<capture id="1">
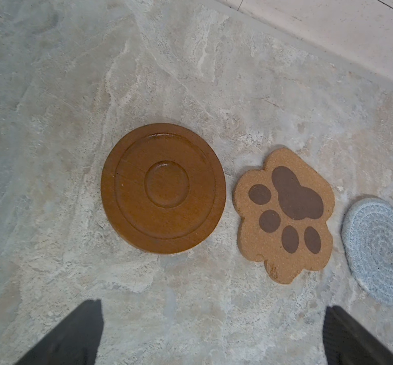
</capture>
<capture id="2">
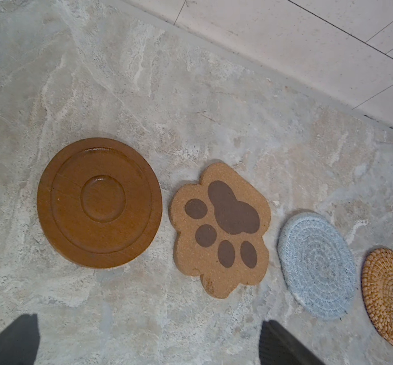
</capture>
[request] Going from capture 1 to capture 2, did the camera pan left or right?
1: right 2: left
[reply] 1
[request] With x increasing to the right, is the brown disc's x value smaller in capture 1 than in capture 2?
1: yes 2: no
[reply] 2
